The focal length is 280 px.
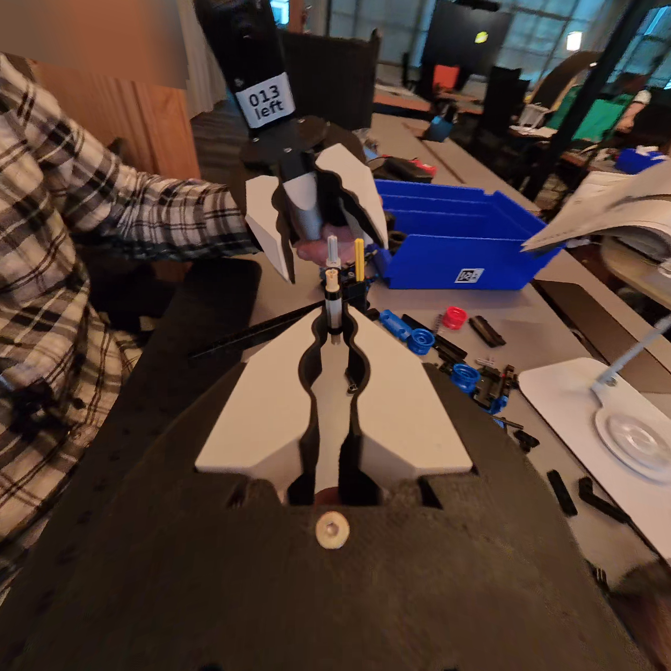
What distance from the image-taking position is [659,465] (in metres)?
0.29

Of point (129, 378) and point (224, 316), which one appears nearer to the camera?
point (129, 378)

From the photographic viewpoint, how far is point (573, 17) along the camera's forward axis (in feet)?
15.50

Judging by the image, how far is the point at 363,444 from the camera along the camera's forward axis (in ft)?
0.23

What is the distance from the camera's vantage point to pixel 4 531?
0.686ft

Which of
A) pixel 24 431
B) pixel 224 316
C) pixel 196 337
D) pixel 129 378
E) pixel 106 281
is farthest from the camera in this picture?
pixel 106 281

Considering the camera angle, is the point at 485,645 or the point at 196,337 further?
the point at 196,337

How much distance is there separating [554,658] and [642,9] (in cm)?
120.6

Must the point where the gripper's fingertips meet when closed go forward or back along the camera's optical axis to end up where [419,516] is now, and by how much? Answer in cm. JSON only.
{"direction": "back", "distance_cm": 10.1}

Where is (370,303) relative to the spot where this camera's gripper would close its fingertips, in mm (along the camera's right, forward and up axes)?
(53, 282, 34)

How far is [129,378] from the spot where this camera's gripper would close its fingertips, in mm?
241

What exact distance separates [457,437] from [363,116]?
1.17 m

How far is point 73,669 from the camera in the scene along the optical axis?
0.04 metres

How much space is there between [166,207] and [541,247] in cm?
44.7

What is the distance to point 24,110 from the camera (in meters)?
0.25

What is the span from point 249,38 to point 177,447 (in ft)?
0.79

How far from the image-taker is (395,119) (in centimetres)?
146.5

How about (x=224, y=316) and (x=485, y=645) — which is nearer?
(x=485, y=645)

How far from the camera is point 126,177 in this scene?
1.138 ft

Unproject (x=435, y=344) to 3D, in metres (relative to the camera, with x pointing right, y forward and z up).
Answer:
(0.137, 0.384, -0.013)

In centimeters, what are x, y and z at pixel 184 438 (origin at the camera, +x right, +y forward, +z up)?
(-3.7, 6.9, -2.5)

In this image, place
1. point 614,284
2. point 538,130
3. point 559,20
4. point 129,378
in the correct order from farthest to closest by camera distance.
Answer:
point 559,20
point 538,130
point 614,284
point 129,378

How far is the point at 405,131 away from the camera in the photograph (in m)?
1.27

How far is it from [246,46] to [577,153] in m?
2.65

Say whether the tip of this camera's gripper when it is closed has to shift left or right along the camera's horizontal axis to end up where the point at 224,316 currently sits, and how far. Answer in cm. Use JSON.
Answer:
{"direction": "left", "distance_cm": 13.9}

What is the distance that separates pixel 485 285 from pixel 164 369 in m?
0.50

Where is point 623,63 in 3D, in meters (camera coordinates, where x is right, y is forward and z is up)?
(4.866, 4.748, 4.589)
